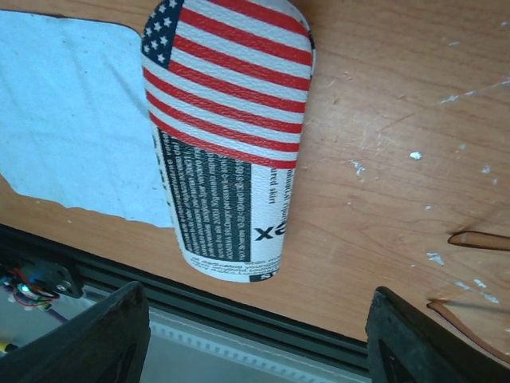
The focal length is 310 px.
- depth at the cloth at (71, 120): 0.177 m.
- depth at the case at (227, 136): 0.113 m.
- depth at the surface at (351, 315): 0.244 m.
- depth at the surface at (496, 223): 0.155 m.
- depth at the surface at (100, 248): 0.270 m.
